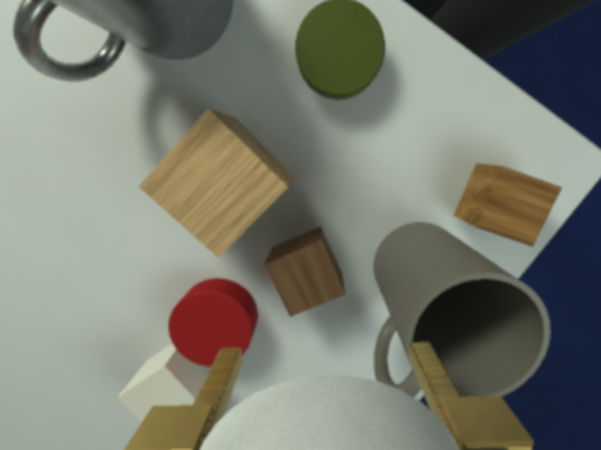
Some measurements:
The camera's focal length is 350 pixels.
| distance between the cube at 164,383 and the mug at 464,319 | 22 cm. |
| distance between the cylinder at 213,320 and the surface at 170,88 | 17 cm. |
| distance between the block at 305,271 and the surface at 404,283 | 7 cm. |
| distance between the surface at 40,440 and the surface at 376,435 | 39 cm. |
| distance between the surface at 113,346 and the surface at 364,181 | 25 cm. |
